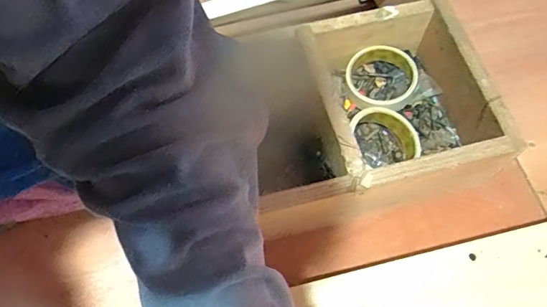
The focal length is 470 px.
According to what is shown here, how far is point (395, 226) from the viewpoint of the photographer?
56.2cm

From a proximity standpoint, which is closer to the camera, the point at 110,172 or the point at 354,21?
the point at 110,172

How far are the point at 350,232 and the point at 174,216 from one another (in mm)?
366

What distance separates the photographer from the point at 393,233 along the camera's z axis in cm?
56.1

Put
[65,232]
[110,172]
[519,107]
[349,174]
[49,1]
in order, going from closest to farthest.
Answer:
1. [49,1]
2. [110,172]
3. [349,174]
4. [65,232]
5. [519,107]

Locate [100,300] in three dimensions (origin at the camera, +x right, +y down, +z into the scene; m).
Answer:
(-0.193, 0.164, 0.519)

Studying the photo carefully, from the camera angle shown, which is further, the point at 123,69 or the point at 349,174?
the point at 349,174

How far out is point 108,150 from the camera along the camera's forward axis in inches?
8.70

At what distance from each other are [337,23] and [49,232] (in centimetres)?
41.8

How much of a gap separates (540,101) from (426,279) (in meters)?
0.302

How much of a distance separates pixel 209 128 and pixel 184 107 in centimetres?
1.7

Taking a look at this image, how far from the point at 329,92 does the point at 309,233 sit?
6.99 inches

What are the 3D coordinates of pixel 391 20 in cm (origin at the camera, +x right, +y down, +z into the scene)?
(14.1, -15.9, 55.5)

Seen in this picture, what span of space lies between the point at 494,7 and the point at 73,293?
0.681 metres

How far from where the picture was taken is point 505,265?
19.51 inches

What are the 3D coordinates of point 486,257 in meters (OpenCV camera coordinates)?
(0.228, 0.112, 0.500)

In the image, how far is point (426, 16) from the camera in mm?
561

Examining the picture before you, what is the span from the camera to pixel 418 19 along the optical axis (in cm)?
56.1

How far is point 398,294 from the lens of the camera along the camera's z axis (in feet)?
1.595

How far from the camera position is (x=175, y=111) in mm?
226

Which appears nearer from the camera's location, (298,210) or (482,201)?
(298,210)

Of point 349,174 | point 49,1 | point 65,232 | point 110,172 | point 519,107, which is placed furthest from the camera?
point 519,107

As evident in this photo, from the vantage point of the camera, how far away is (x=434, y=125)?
0.581 metres
